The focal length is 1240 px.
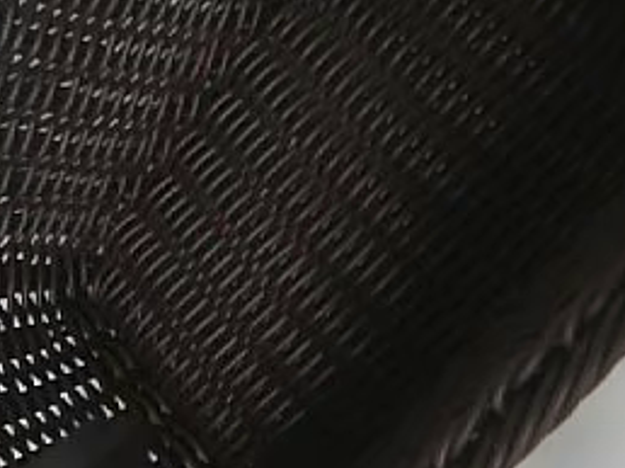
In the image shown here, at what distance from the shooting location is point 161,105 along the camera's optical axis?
15.02 inches

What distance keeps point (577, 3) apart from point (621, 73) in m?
0.023

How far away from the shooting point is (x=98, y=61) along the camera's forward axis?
355mm

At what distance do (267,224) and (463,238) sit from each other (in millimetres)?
66

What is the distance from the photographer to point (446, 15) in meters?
0.347

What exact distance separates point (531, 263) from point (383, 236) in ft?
0.154

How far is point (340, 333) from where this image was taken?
0.374 m

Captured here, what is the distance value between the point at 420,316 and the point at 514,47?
8.2 cm

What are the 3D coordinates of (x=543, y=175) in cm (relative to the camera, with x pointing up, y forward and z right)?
(1.6, 33.4, 6.3)

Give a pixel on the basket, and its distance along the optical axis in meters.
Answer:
(335, 190), 0.372 meters

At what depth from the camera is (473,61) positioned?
343 millimetres

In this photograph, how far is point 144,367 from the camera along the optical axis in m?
0.404

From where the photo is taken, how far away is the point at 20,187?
370 mm

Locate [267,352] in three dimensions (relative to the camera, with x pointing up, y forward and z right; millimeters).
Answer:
(-36, 382, -13)

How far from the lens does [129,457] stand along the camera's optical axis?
0.381 feet
